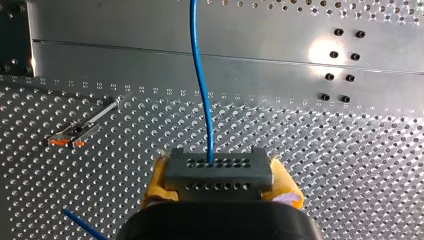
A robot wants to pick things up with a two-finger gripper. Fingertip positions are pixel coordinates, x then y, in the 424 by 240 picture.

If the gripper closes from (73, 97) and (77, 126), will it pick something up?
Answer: No

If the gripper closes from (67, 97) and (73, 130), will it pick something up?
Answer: No

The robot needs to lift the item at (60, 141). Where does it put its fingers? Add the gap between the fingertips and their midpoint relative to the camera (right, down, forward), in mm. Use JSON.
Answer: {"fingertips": [[74, 119], [76, 147]], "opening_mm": 31, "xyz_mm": [-145, 6, 317]}

